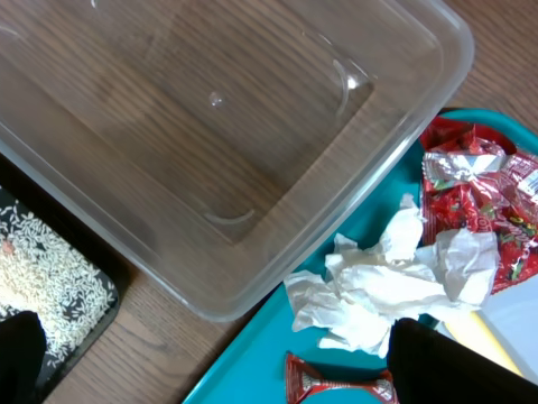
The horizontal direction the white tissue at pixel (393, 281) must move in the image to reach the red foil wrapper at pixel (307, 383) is left.
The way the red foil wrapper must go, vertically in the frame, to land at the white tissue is up.
